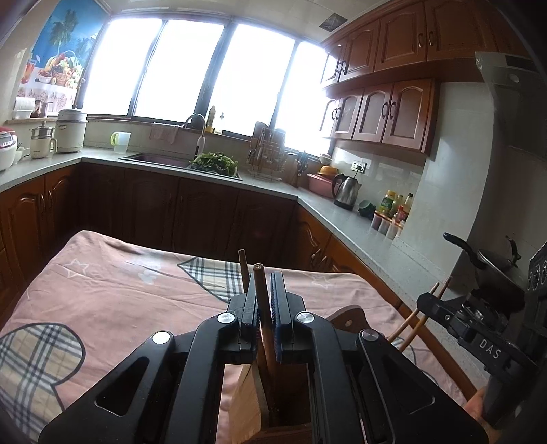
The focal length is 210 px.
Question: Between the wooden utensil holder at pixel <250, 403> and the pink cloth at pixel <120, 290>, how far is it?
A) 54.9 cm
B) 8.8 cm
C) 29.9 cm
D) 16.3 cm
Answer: C

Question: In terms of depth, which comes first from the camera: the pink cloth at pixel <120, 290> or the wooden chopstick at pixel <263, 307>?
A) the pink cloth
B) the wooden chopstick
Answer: B

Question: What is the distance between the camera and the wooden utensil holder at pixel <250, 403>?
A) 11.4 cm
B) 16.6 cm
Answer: A

